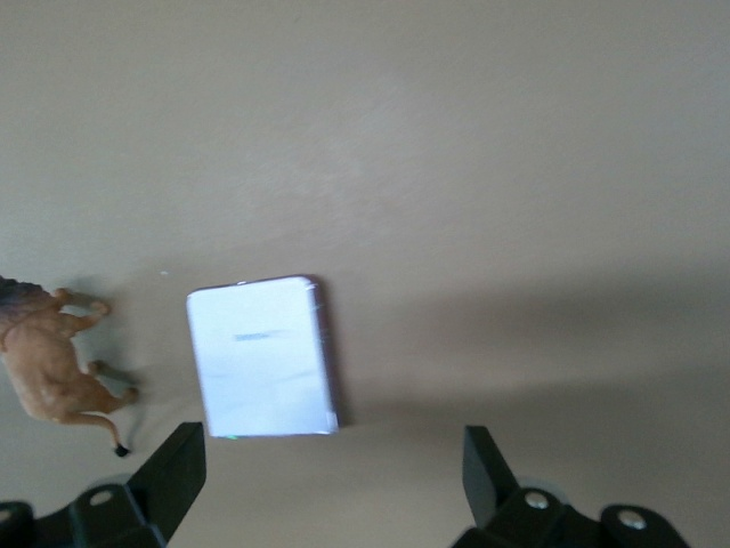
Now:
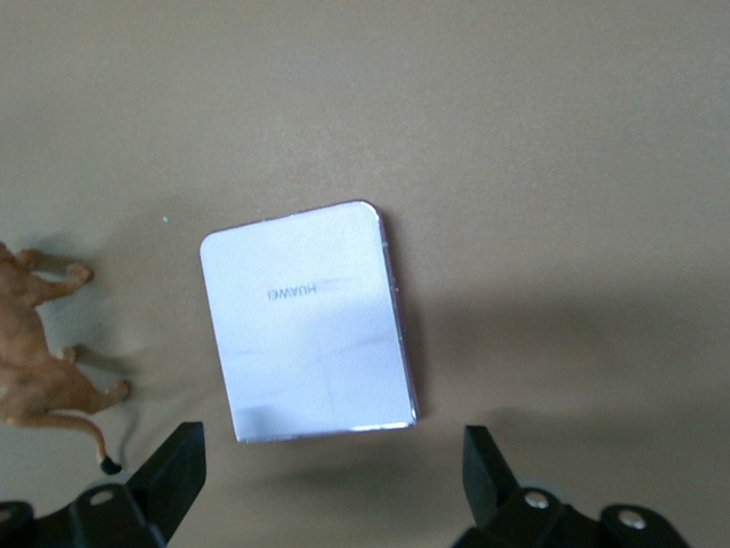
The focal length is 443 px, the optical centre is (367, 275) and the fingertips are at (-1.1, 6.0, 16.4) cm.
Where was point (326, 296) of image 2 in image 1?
[273, 341]
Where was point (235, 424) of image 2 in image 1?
[212, 425]
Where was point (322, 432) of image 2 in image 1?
[271, 434]
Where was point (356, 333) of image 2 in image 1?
[294, 368]
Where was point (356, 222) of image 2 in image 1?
[296, 291]
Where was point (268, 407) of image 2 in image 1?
[235, 415]
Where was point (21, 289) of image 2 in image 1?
[61, 327]
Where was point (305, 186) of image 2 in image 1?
[266, 256]
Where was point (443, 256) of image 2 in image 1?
[364, 312]
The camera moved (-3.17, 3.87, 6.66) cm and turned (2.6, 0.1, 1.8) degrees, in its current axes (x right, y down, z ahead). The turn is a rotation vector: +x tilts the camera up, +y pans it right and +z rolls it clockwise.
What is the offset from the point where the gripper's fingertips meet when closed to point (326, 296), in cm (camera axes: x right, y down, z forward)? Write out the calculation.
Same point in image 1: (273, 341)
Lens distortion: small
Without the rotation = (273, 341) rotated by (-2.6, -0.1, -1.8) degrees = (274, 365)
Parallax in y = 365 - 296 = 69 px
Pixels from centre = 365 - 275 = 90 px
Depth = (focal length * move down - pixels from centre * move ahead) / parallax = (443 * 3.87 - 90 * 6.66) / 69 = (1714.41 - 599.4) / 69 = 1115.01 / 69 = 16.2 cm
Right of the camera = (x - centre x) * depth / focal length = (326 - 367) * 16.2 / 443 = -1.5 cm
Down from the camera = (y - centre y) * depth / focal length = (296 - 275) * 16.2 / 443 = 0.8 cm
Offset = (right, down, depth) - fingertips = (-1.5, 0.8, 16.2) - (-1.1, 6.0, 16.4) = (-0.4, -5.2, -0.2) cm
Between the fingers? no
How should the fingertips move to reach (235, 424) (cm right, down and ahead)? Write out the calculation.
Same point in image 1: (212, 425)
Lens distortion: small
Without the rotation = (212, 425) rotated by (-2.6, -0.1, -1.8) degrees = (214, 453)
Parallax in y = 453 - 424 = 29 px
Pixels from centre = 453 - 275 = 178 px
Depth = (focal length * move down - pixels from centre * move ahead) / parallax = (443 * 3.87 - 178 * 6.66) / 29 = (1714.41 - 1185.48) / 29 = 528.93 / 29 = 18.2 cm
Right of the camera = (x - centre x) * depth / focal length = (235 - 367) * 18.2 / 443 = -5.4 cm
Down from the camera = (y - centre y) * depth / focal length = (424 - 275) * 18.2 / 443 = 6.1 cm
Offset = (right, down, depth) - fingertips = (-5.4, 6.1, 18.2) - (-1.1, 6.0, 16.4) = (-4.3, 0.1, 1.8) cm
Between the fingers? no
